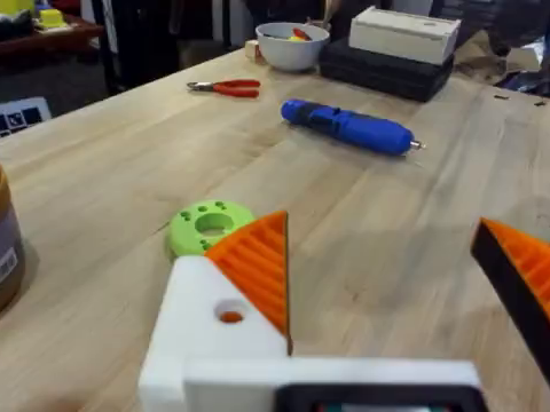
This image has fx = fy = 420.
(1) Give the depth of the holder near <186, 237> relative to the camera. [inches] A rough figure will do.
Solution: 16 in
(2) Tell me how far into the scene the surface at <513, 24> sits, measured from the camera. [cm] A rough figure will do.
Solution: 144 cm
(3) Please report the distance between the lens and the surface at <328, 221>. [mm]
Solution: 469 mm
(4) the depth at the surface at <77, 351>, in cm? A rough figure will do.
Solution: 32 cm
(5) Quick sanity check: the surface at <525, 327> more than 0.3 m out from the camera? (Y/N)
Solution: N
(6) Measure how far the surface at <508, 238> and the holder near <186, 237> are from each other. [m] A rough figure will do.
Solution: 0.30 m
